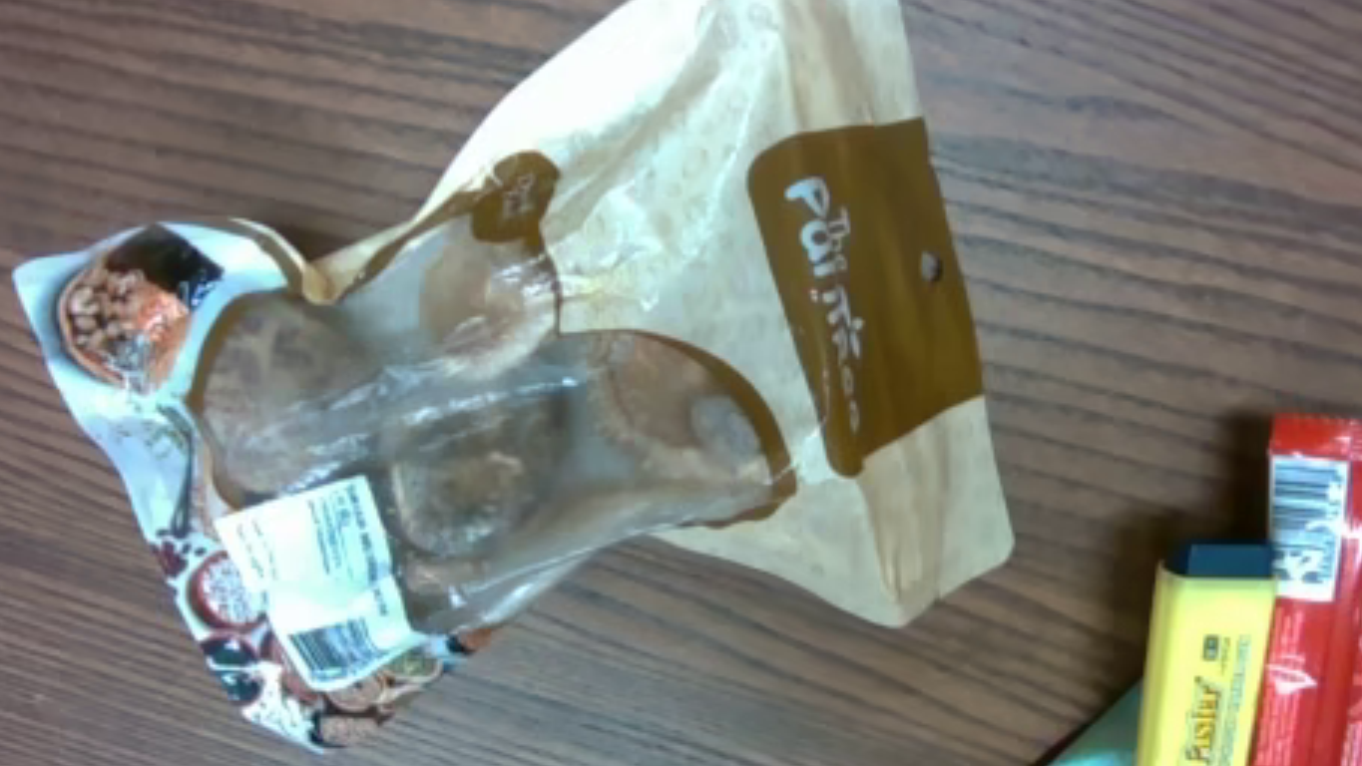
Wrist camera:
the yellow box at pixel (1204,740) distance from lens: 23 centimetres.
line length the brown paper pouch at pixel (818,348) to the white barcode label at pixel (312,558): 12 centimetres.
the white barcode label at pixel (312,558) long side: 5 centimetres.
